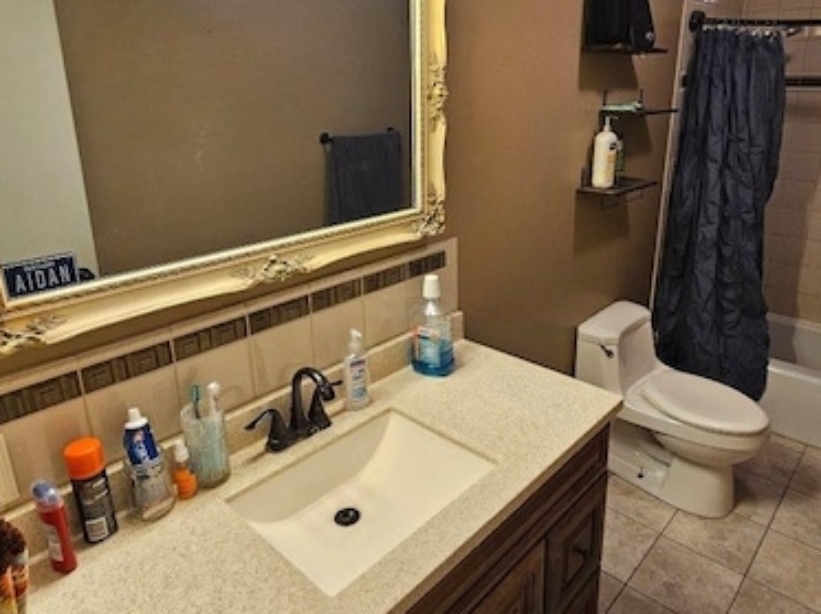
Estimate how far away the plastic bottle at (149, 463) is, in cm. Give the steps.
Endpoints: (134, 406), (158, 519)
Actual size ≈ 18.9 cm
Size in the image = sqrt((158 - 134)^2 + (519 - 406)^2) = 116 px
Focal length ≈ 580 px
Distance from the camera = focal length * actual size / size in the image = 580 * 18.9 / 116 = 94.5 cm
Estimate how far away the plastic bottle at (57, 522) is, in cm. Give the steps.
Endpoints: (42, 480), (66, 575)
Actual size ≈ 14.3 cm
Size in the image = sqrt((66 - 42)^2 + (575 - 480)^2) = 98 px
Distance from the camera = focal length * actual size / size in the image = 580 * 14.3 / 98 = 84.6 cm
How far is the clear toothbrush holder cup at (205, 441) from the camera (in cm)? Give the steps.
Endpoints: (197, 385), (212, 488)
Actual size ≈ 18.4 cm
Size in the image = sqrt((212 - 197)^2 + (488 - 385)^2) = 104 px
Distance from the camera = focal length * actual size / size in the image = 580 * 18.4 / 104 = 102.6 cm
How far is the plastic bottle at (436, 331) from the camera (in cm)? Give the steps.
Endpoints: (433, 272), (433, 376)
Actual size ≈ 25.7 cm
Size in the image = 376 - 272 = 104 px
Distance from the camera = focal length * actual size / size in the image = 580 * 25.7 / 104 = 143.3 cm
